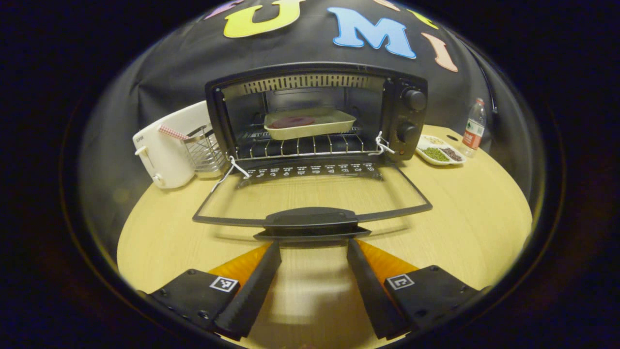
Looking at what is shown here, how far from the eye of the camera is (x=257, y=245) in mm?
162

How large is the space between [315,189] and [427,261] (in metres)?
0.20

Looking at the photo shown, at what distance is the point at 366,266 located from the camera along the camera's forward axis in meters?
0.09

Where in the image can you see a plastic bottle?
(473, 128)

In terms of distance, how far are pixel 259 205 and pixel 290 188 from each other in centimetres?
5.7

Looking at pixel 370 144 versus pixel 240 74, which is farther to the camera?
pixel 370 144

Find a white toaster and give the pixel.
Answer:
[164,145]

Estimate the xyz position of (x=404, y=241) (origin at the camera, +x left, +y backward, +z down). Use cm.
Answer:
(-11.3, -14.6, 8.7)

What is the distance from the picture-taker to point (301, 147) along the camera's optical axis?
26.5 centimetres

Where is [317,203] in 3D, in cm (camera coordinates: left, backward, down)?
(-1.0, -21.0, 4.2)

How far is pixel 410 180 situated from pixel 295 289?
0.789 feet

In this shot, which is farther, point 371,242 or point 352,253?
point 371,242

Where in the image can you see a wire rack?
(203, 150)

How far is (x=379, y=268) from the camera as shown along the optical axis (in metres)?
0.08

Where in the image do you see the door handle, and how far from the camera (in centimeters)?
(310,219), 14.2 centimeters

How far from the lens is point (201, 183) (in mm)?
287

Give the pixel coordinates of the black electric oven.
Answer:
[317,114]

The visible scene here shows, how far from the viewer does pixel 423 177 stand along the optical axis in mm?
232

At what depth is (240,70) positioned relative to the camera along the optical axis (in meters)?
0.36

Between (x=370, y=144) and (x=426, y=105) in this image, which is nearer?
(x=426, y=105)

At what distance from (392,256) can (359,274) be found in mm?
31

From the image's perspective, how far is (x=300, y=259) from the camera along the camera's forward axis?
14.5cm
